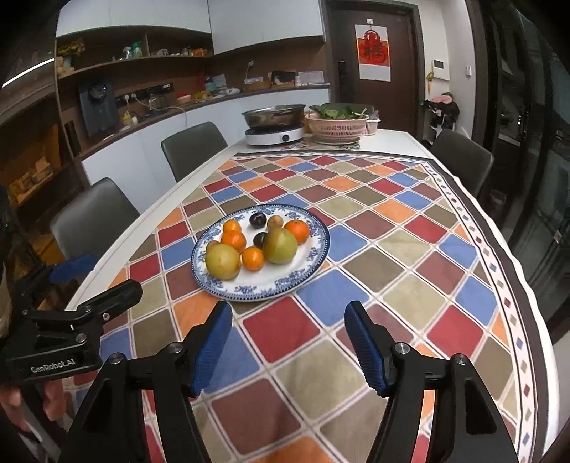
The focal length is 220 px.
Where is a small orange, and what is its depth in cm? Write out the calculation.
Position in the image: (298, 227)
Edge pixels: (290, 220), (307, 239)
Span in the image = √((307 − 290)² + (239 − 220)²) = 25 px
Actual span ≈ 3.7 cm
Depth = focal length × actual span / span in the image = 220 × 3.7 / 25 = 32.6 cm
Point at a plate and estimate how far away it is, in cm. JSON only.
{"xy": [274, 280], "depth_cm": 28.4}
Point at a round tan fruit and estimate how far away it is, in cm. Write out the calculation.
Position in the image: (222, 259)
Edge pixels: (223, 243), (223, 280)
Span in the image = 280 − 243 = 37 px
Actual span ≈ 4.8 cm
Depth = focal length × actual span / span in the image = 220 × 4.8 / 37 = 28.5 cm
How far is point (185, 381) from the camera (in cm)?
6.1
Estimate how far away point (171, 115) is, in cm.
105.7
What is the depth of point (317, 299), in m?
0.26
